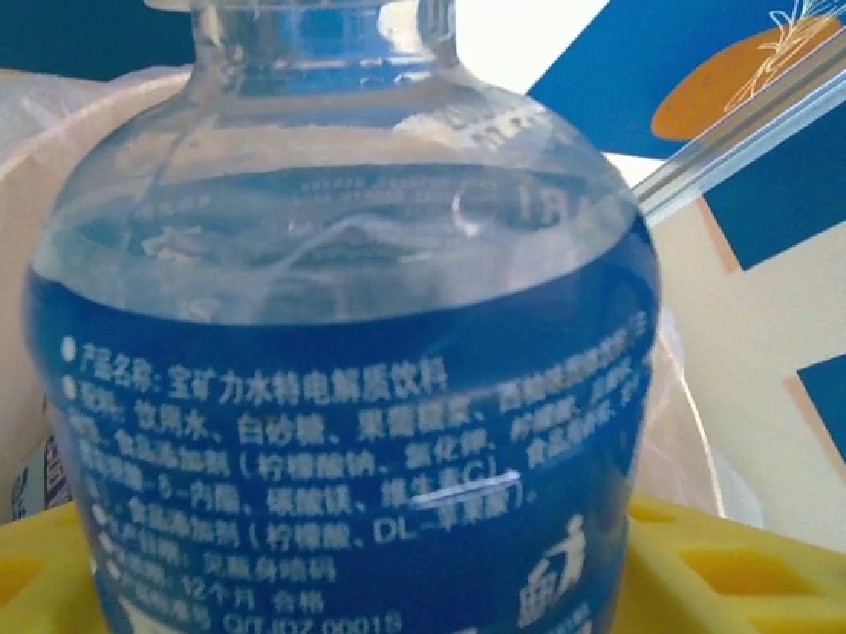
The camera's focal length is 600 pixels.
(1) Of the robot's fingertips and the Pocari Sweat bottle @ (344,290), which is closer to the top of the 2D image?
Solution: The Pocari Sweat bottle @ (344,290).
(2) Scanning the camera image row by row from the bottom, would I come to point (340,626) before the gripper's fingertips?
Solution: Yes.
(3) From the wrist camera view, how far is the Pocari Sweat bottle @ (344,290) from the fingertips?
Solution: 5.3 cm.
